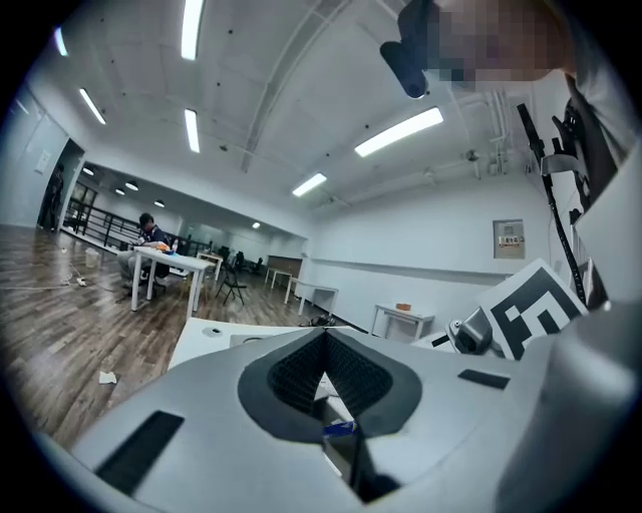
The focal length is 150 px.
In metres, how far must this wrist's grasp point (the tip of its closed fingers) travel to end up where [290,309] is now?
3.74

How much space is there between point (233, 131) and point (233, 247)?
4007 millimetres

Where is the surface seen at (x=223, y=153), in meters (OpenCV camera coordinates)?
(-2.710, -2.720, 3.205)

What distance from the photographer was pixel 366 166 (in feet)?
9.13

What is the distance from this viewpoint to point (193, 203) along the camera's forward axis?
426.6 cm

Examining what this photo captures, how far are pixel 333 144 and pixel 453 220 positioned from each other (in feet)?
8.28

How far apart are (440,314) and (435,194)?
2.02m

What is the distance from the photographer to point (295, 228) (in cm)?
488.1

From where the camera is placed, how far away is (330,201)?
3982mm

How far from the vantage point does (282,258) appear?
6.15 m

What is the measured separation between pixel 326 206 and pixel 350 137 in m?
2.55

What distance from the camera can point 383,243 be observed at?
117.82 inches

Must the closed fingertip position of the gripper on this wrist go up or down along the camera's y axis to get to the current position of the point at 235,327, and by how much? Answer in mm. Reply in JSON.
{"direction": "down", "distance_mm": 213}

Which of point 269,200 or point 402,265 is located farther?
point 269,200

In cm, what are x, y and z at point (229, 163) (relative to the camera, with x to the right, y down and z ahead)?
(-269.5, -259.0, 354.2)

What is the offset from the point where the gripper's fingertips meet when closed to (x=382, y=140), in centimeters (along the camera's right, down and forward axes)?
(74.9, -151.6, 150.0)

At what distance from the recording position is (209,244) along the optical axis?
474.7 cm

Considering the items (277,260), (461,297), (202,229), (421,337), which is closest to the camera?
(461,297)

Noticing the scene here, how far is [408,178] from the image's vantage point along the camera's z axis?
2.49 meters

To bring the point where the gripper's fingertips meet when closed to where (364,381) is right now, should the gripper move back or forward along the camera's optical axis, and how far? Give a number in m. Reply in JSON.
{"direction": "back", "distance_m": 0.045}

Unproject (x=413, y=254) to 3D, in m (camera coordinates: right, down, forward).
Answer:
(1.576, 0.013, 2.432)

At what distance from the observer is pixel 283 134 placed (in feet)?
8.19

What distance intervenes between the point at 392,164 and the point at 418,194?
763mm

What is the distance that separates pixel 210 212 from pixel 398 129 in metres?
5.97

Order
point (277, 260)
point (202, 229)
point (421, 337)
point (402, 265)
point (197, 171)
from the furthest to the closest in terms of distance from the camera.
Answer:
point (277, 260) → point (202, 229) → point (197, 171) → point (402, 265) → point (421, 337)

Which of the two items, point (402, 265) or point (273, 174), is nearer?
point (402, 265)

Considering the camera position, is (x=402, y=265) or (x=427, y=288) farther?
(x=402, y=265)
